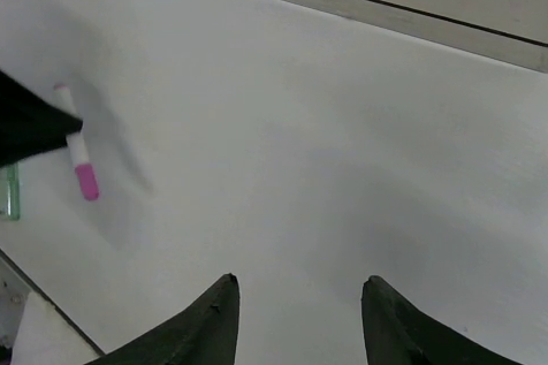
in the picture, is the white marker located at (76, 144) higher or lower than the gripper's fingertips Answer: The white marker located at (76, 144) is higher in the picture.
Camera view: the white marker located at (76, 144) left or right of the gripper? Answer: Should be left.
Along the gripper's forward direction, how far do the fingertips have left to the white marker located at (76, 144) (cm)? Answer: Roughly 21.0 centimetres ahead of the tips.
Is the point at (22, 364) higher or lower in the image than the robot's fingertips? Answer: The point at (22, 364) is lower in the image.
